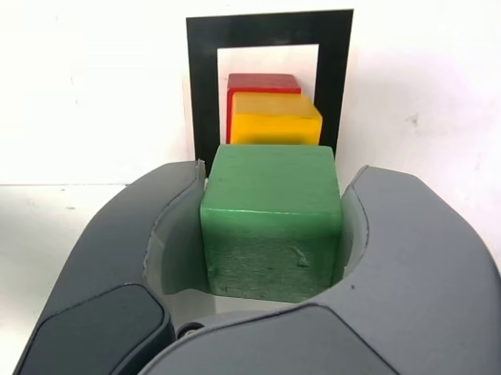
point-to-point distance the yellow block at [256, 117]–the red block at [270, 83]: 5.3 cm.
